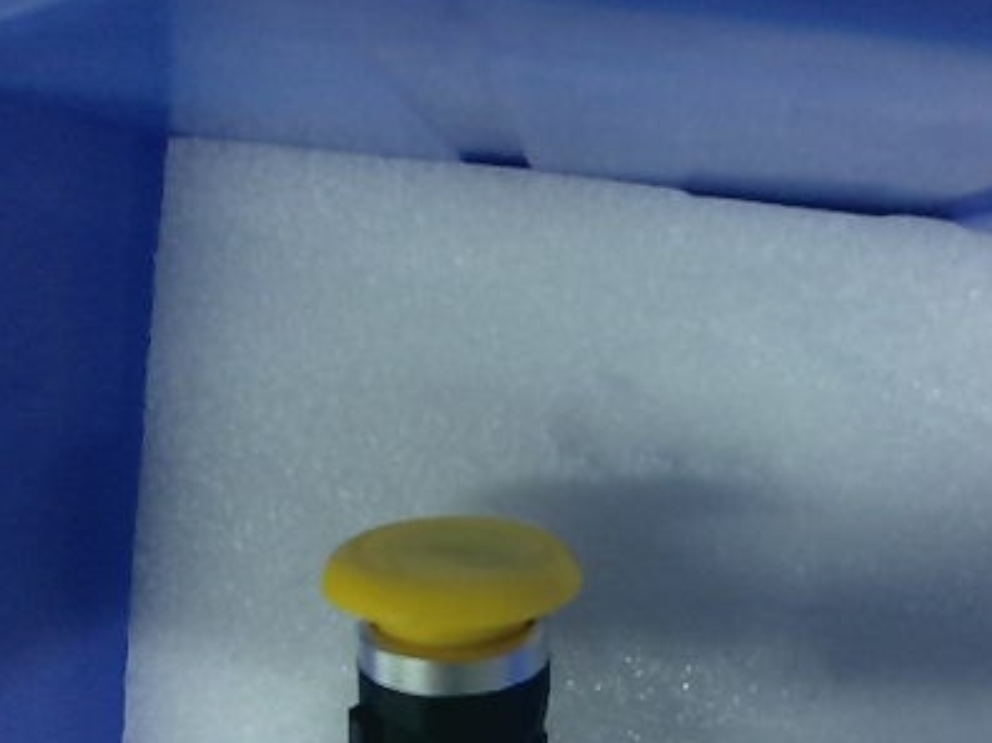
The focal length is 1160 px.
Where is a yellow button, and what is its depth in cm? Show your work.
Pixel: (448, 586)
Edges: (322, 587), (581, 587)
Span in pixels = 581 - 322 = 259 px
True span ≈ 3.8 cm
Depth = focal length × true span / span in pixels = 1160 × 3.8 / 259 = 17.0 cm
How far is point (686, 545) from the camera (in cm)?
20.4
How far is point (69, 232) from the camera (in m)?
0.180
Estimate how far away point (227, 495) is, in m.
0.206
